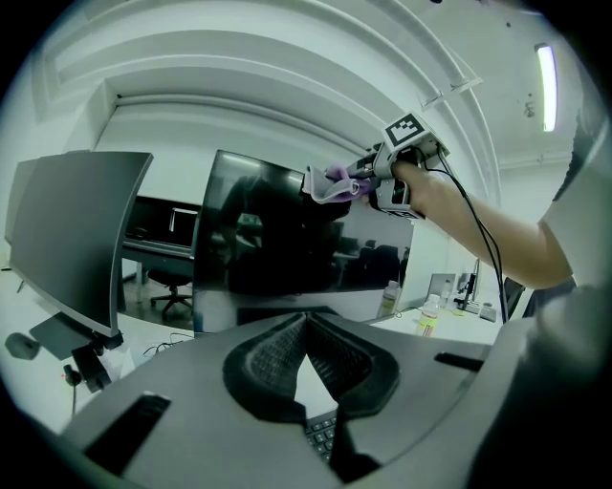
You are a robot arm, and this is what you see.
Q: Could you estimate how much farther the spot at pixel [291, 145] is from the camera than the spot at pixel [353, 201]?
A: 0.381 m
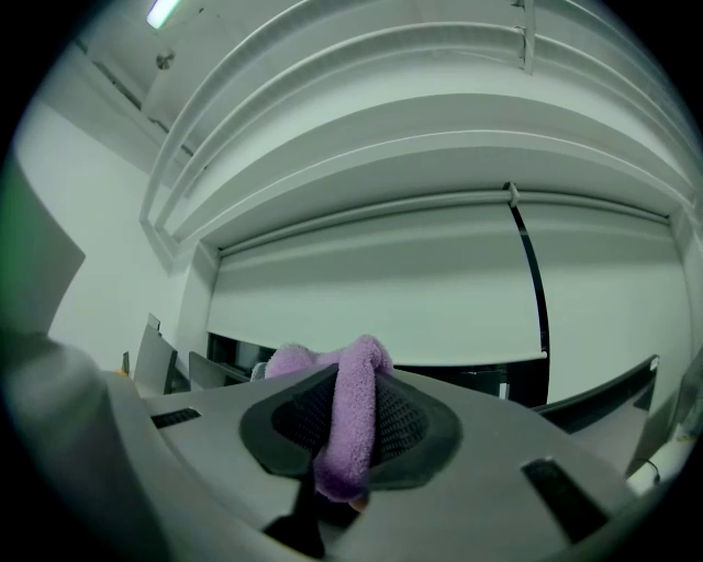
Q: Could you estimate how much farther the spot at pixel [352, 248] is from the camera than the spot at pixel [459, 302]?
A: 0.201 m
